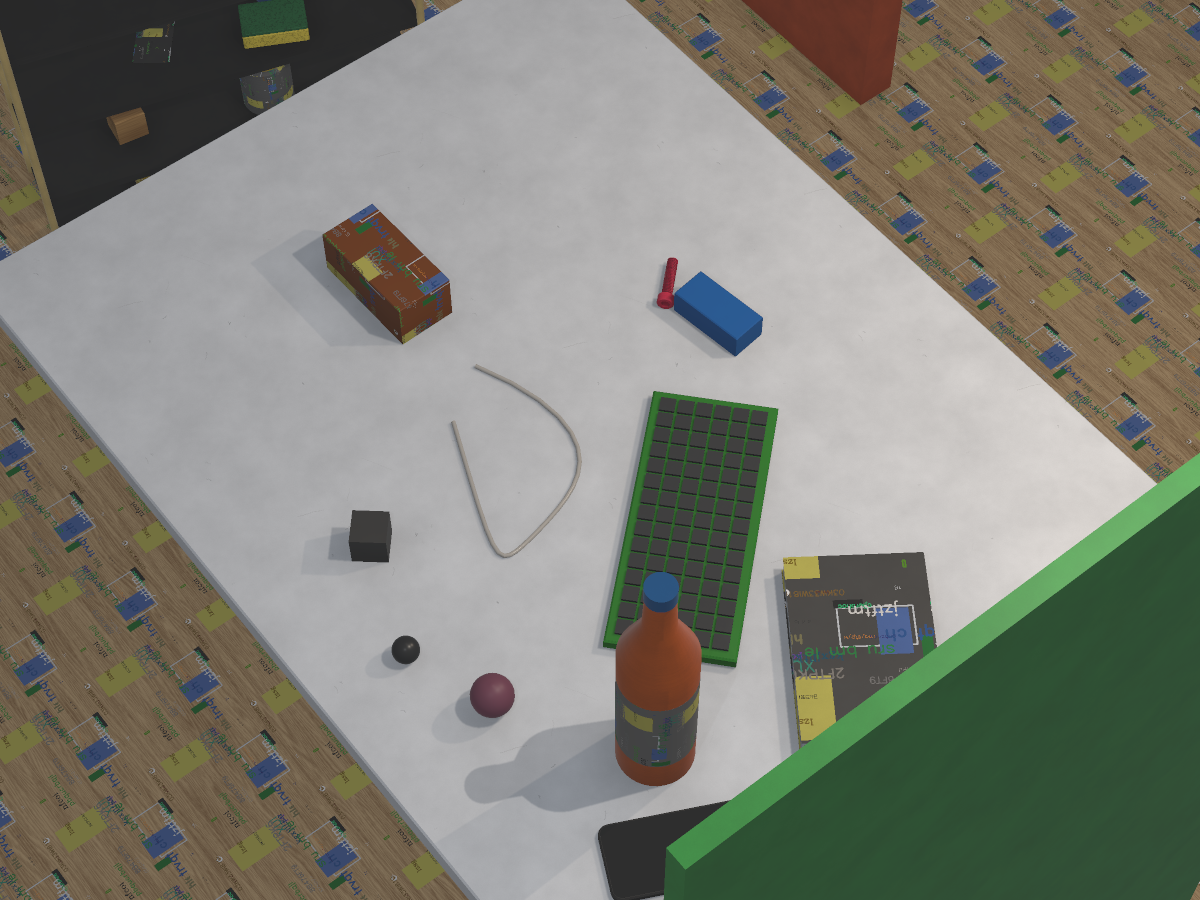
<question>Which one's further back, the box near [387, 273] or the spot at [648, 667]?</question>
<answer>the box near [387, 273]</answer>
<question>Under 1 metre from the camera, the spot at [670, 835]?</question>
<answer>nope</answer>
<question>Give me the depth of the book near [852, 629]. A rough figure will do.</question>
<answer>2.3 metres</answer>
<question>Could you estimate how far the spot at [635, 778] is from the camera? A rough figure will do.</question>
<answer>2.3 metres</answer>
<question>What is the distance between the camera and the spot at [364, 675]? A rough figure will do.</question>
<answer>2.3 metres</answer>
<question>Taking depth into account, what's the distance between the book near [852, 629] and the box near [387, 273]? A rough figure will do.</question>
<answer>0.6 metres</answer>
